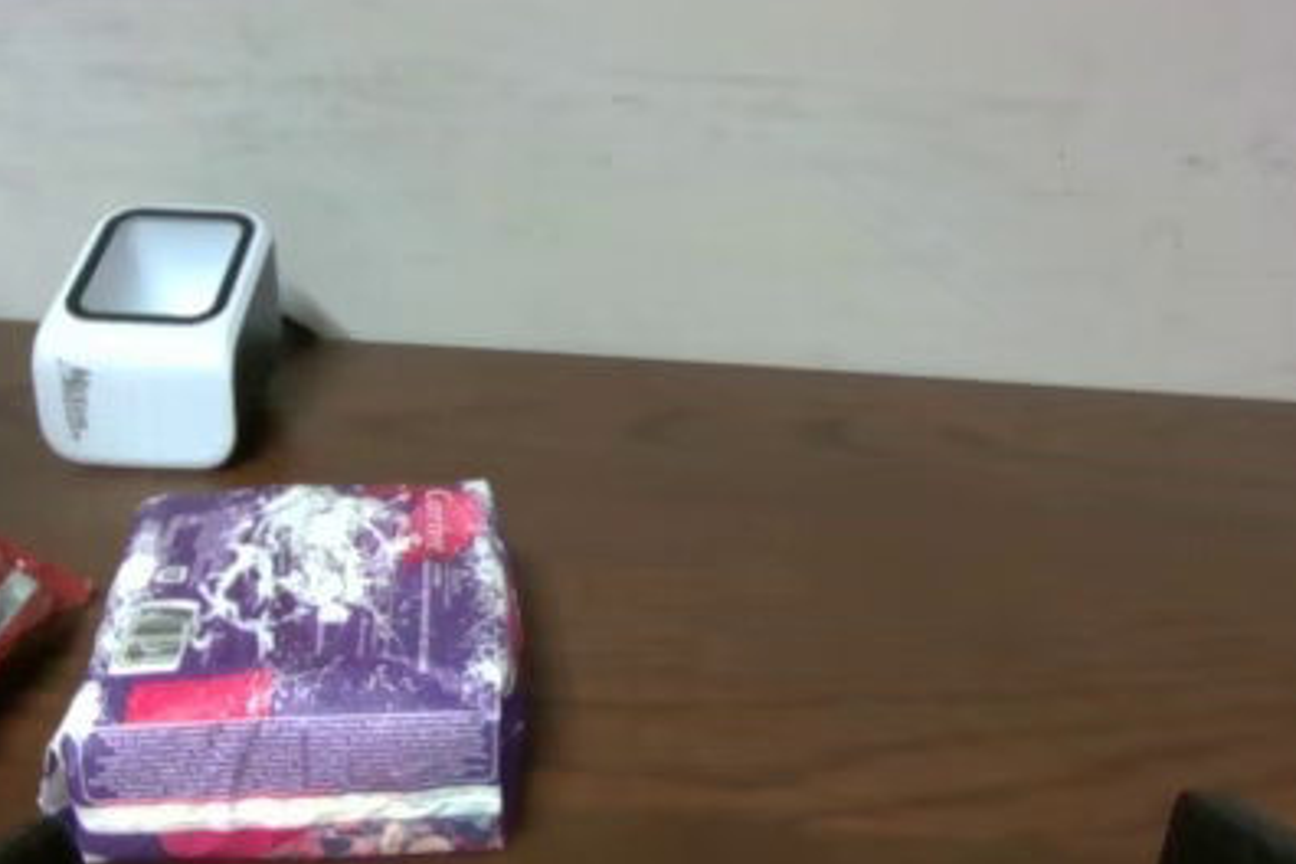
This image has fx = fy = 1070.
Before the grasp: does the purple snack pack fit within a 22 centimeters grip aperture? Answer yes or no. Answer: yes
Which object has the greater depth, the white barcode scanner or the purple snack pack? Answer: white barcode scanner
